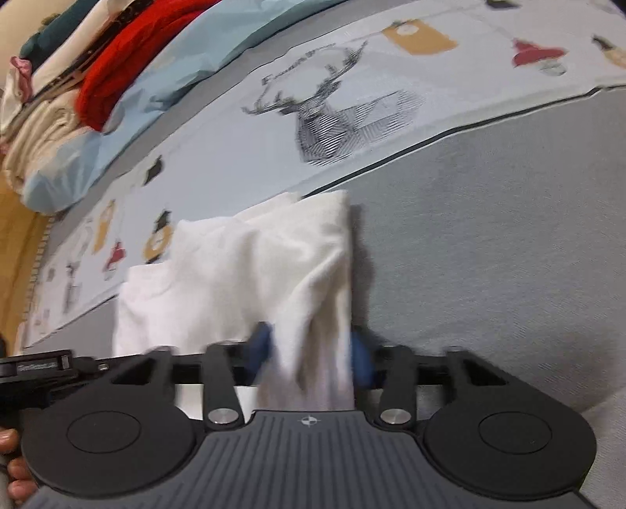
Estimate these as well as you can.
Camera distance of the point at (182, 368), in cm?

8.2 centimeters

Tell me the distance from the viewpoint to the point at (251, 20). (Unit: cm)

43.6 centimeters

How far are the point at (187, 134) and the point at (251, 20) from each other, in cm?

29.3 centimeters

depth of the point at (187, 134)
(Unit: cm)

42.3 centimeters

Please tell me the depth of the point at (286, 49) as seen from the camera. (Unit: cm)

39.0 centimeters

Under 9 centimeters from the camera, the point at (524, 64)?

No

